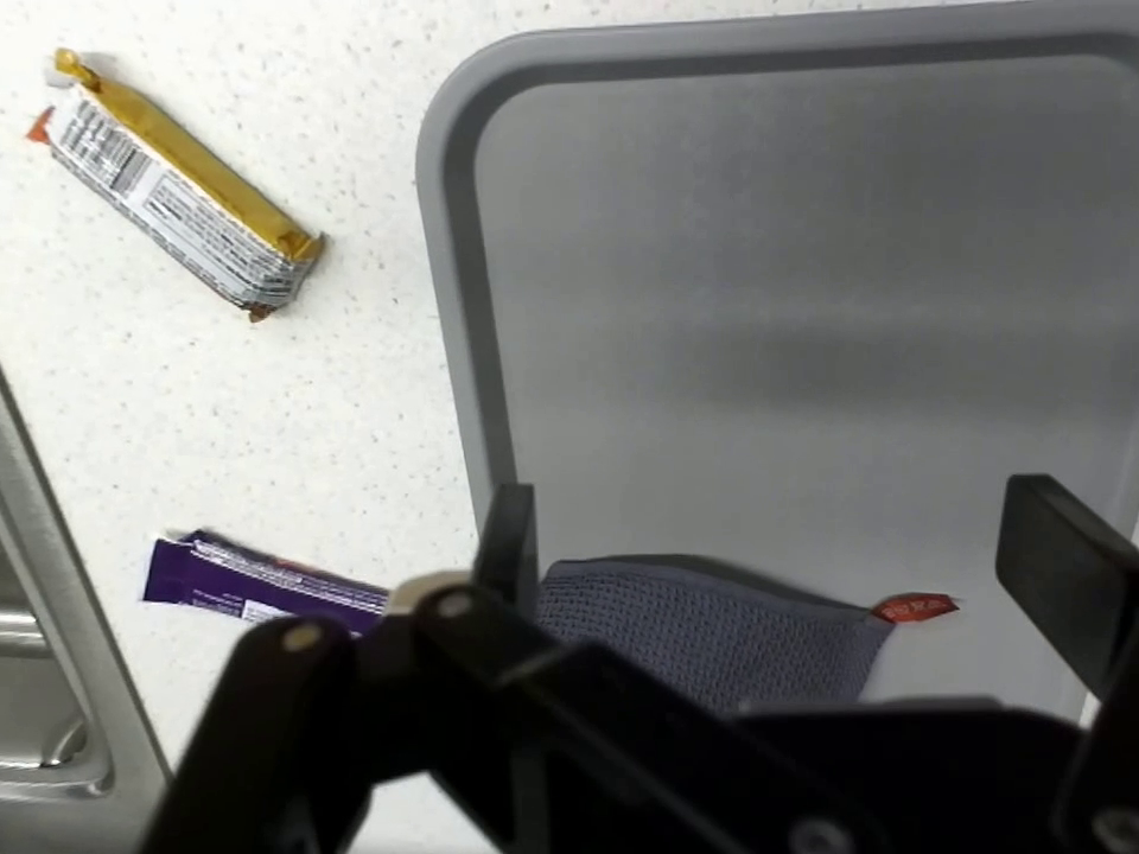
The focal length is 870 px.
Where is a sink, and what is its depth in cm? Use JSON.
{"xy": [18, 516], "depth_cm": 47.5}
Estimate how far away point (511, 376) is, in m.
0.40
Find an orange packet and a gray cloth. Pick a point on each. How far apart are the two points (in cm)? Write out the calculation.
Orange packet: pixel (184, 196), depth ≈ 34.9 cm
Gray cloth: pixel (711, 635), depth ≈ 42.0 cm
Difference across the image ≈ 29.5 cm
Depth difference = 42.0 - 34.9 = 7.1 cm
Distance = √(difference across the image² + depth difference²) = √(29.5² + 7.1²) = 30.3 cm
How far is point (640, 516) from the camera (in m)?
0.43
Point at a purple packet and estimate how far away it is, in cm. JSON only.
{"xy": [248, 581], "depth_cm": 46.2}
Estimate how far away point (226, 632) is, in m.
0.51
